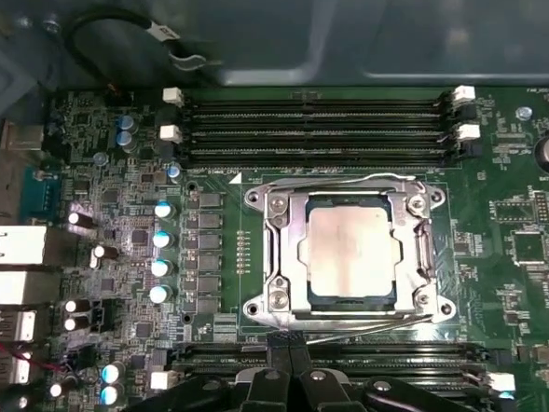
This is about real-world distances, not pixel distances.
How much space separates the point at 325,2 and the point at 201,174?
0.324ft

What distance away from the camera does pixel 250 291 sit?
0.18 m

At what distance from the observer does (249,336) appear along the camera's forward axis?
0.18 metres

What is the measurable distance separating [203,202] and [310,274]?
0.207 feet

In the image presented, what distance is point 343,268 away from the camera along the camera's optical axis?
17.7 cm

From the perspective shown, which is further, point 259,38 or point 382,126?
point 382,126

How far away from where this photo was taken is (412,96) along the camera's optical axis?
20.1cm

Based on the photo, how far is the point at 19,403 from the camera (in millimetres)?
159

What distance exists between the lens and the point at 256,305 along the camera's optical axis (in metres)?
0.18

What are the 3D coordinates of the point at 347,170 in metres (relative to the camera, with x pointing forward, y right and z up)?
(0.193, 0.038, 0.019)

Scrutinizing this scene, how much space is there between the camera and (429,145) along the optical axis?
193 millimetres

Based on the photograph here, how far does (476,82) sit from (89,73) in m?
0.20

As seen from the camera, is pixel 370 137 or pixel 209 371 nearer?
pixel 209 371

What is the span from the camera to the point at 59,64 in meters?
0.17

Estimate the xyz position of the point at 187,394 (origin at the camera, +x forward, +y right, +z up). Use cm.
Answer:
(10.0, -2.4, -5.2)

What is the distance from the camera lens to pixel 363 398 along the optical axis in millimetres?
109

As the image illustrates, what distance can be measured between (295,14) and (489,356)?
0.17m

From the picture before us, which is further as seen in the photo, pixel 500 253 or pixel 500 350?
pixel 500 253

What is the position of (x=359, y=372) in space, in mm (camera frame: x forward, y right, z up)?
(172, 39, -77)

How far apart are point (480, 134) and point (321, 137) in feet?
0.28

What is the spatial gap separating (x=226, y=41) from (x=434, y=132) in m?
0.12
